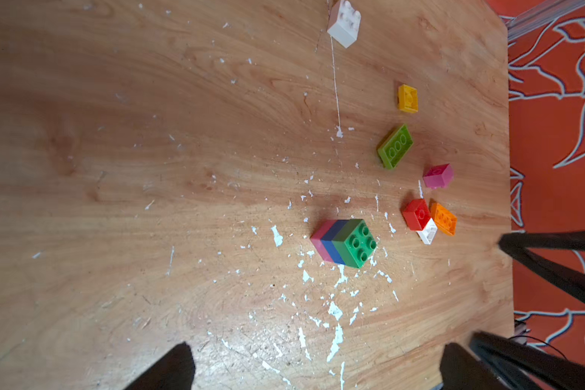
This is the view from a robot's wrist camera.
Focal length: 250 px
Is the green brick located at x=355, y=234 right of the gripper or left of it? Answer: right
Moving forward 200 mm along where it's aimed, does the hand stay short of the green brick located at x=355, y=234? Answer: No
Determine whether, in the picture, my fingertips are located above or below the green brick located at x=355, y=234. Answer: Below
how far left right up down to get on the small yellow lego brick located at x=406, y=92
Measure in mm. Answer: right 132, up 66
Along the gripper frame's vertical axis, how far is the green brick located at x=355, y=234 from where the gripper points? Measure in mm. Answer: down 36
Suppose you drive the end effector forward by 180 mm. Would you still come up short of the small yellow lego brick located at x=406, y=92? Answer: Yes
